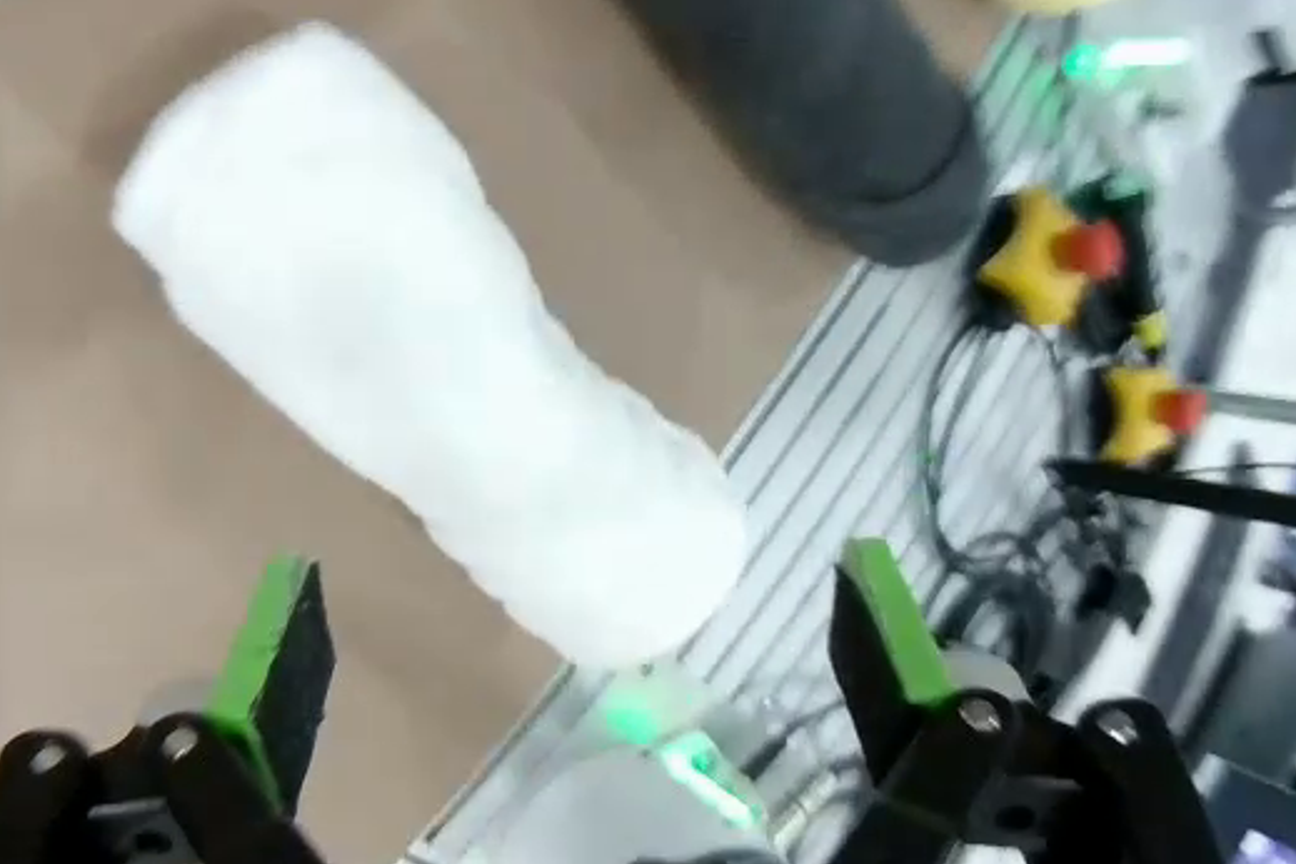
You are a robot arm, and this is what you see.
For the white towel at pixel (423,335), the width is 7 centimeters.
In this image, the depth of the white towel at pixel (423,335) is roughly 23 centimeters.
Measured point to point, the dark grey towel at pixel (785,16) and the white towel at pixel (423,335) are 16 centimeters apart.
